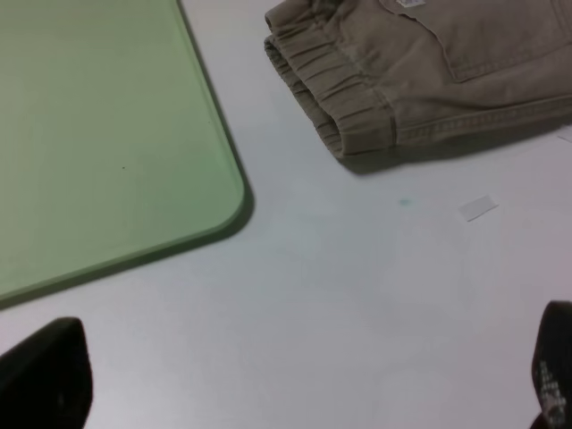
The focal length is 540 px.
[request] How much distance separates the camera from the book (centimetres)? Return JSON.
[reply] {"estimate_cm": null}
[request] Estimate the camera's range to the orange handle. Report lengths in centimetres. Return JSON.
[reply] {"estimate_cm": null}
[request] Could you work out the distance between the spot at pixel (x=170, y=281) and the spot at pixel (x=391, y=163) (centimetres)? Return JSON.
[reply] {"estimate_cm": 19.1}
[request] i need the depth for the waistband
Report lengths in centimetres. Return JSON.
[reply] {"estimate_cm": 42.4}
